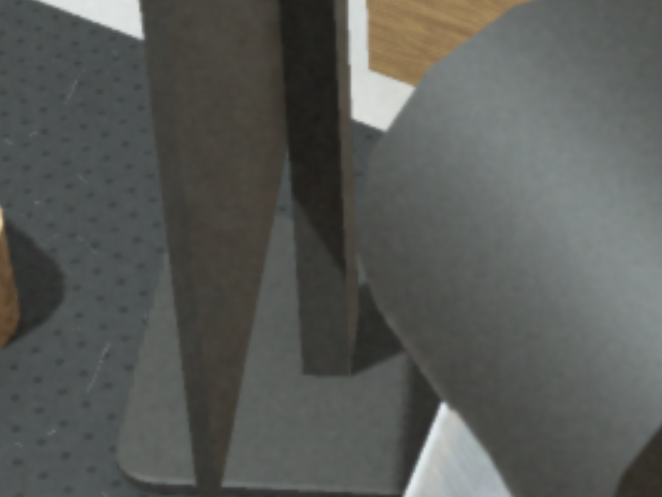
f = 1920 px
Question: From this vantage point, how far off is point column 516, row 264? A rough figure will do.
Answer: It's roughly 0.38 meters from the lens.

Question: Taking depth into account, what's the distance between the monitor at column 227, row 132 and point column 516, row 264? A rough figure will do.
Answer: It comes to 0.37 meters.

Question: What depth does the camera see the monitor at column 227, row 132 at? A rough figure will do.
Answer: Close to 0.74 meters.

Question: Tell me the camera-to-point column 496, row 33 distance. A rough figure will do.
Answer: Maybe 0.42 meters.

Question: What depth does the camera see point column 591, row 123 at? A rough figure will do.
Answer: The camera is 0.39 meters from point column 591, row 123.

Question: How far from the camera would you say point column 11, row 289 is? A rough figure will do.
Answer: Estimated at 1.05 meters.

